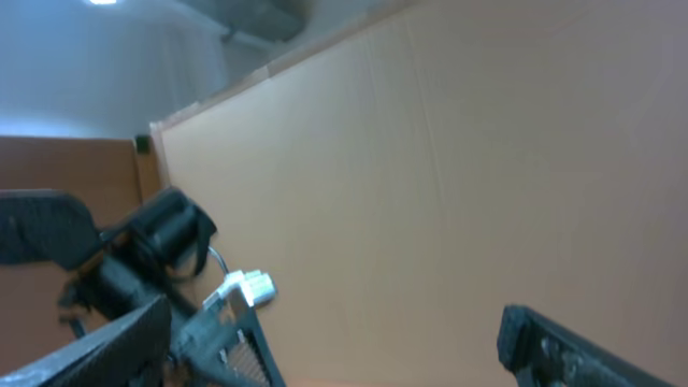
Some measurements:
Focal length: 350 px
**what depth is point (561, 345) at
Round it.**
Depth: 7cm.

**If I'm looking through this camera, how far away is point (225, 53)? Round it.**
Around 281cm.

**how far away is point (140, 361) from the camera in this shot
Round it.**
8cm, roughly.

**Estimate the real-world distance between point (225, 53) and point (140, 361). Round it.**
They're about 310cm apart.

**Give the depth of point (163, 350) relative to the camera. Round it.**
It's 9cm away.

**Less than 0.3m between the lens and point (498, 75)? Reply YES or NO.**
NO.

